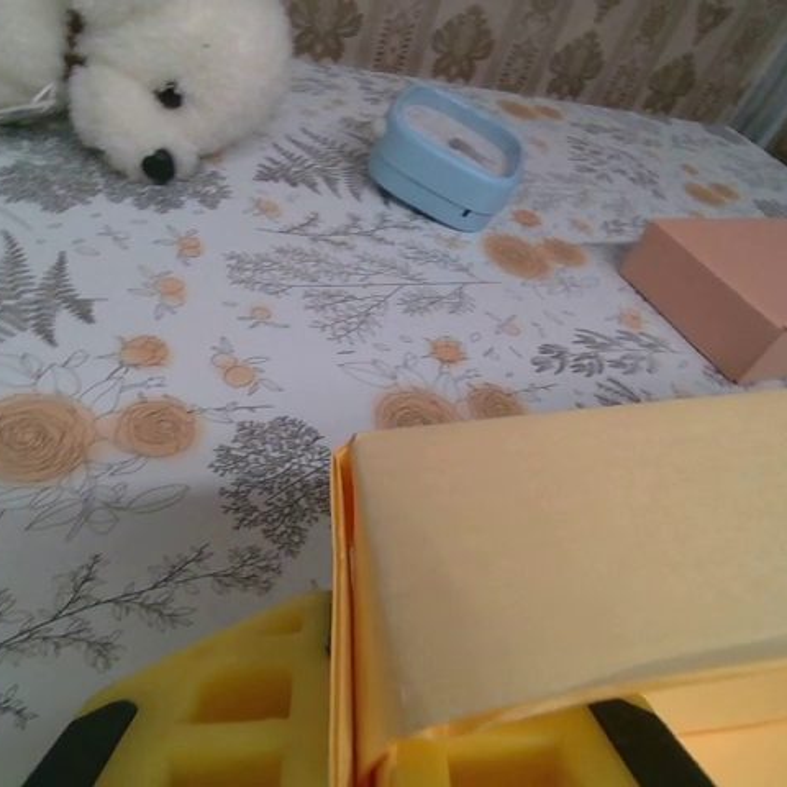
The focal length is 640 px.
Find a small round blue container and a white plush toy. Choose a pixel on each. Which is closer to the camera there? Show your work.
Small round blue container: at (433, 172), depth ≈ 36.9 cm
White plush toy: at (164, 82), depth ≈ 30.6 cm
Compare the depths: 30.6 < 36.9
Closer to the camera: white plush toy
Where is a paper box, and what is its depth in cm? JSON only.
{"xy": [666, 553], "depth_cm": 6.3}
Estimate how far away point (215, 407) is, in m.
0.25
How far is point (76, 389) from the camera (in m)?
0.23
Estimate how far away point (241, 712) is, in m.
0.07
